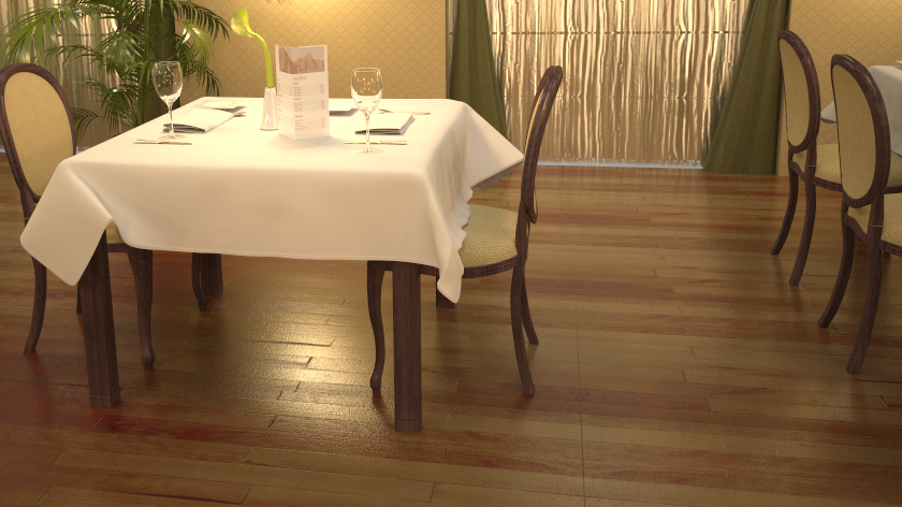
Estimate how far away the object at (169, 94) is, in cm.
288.1
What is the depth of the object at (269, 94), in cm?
299.6
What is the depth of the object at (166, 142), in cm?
282.4
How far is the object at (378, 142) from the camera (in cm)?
274.8
